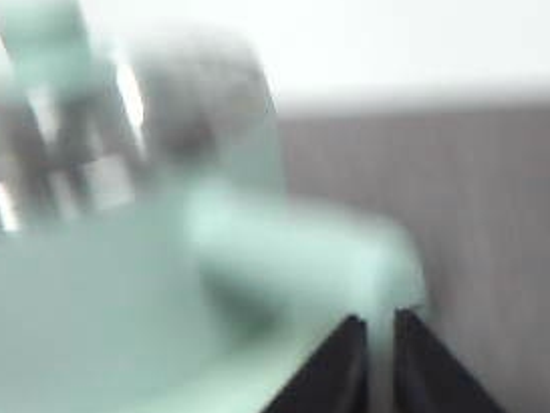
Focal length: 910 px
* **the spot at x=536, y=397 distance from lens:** 14.9in
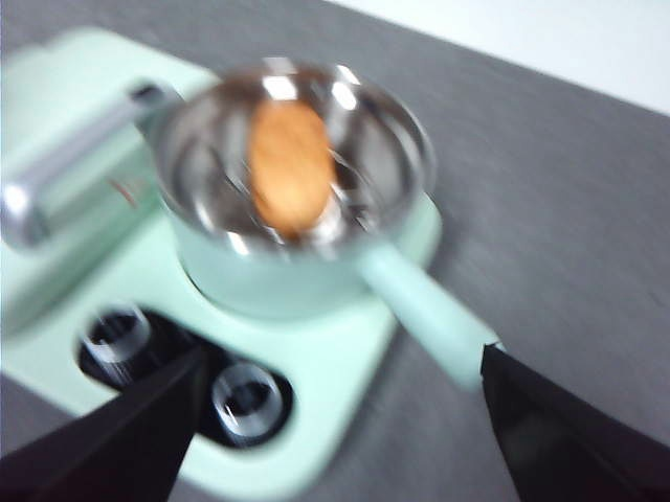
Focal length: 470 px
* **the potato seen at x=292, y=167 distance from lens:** 10.4in
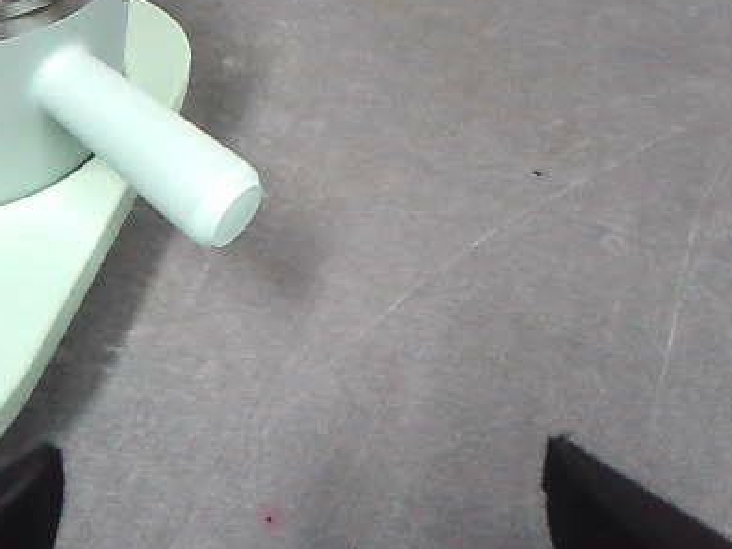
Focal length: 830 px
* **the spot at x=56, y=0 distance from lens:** 10.3in
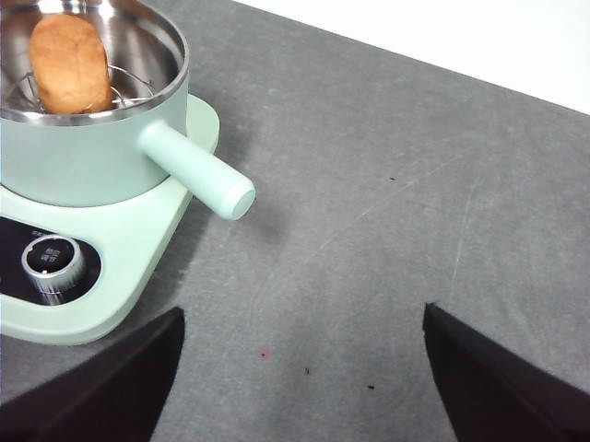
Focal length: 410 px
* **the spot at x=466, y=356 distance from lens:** 3.6in
